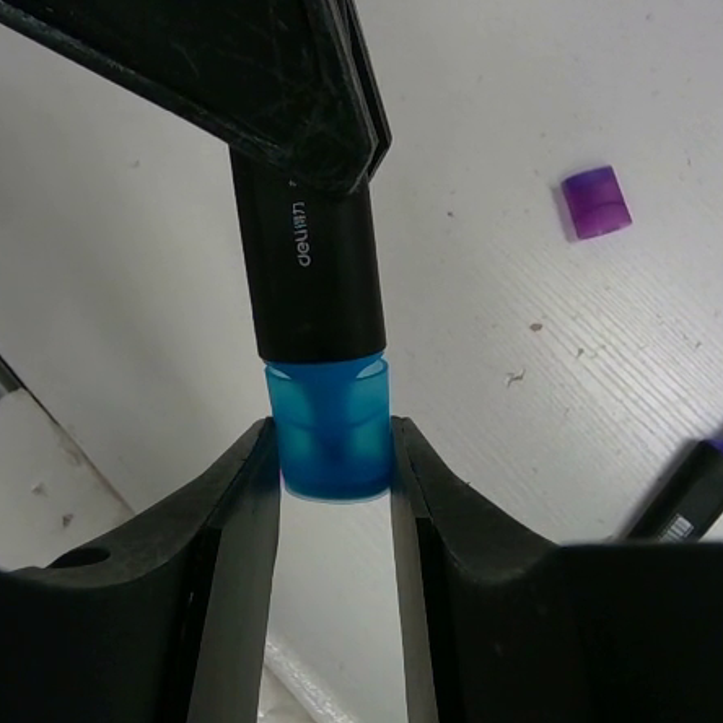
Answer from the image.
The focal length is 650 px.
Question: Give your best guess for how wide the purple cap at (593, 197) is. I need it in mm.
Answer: 25 millimetres

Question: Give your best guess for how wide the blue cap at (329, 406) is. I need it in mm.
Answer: 24 millimetres

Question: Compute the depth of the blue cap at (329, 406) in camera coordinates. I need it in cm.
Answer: 13.0 centimetres

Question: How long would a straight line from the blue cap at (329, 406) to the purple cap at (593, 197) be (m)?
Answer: 0.229 metres

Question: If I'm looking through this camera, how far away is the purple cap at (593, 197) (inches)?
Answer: 12.1 inches

